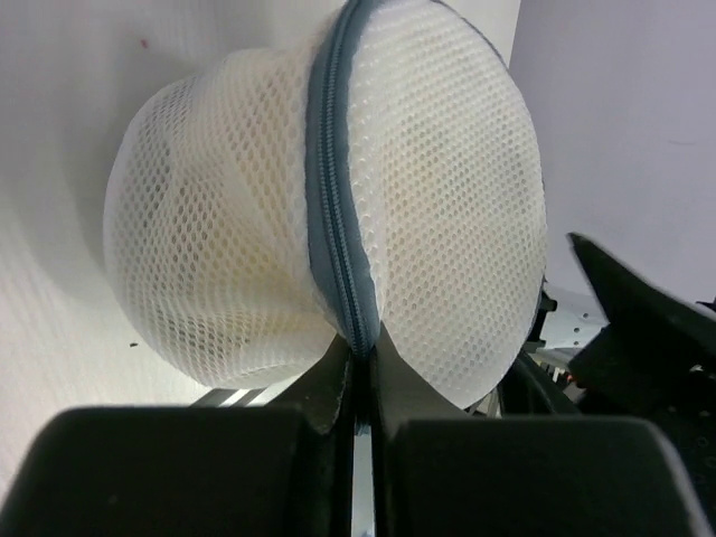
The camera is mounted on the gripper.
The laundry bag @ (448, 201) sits 17cm from the camera.
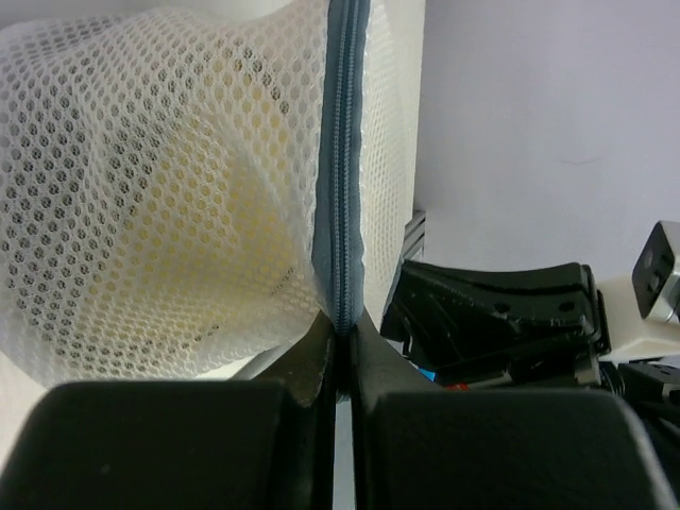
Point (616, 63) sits 56cm from the camera.
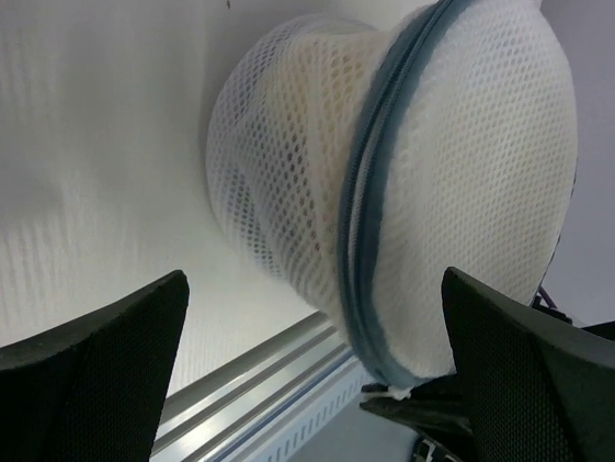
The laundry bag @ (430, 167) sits 15cm from the camera.
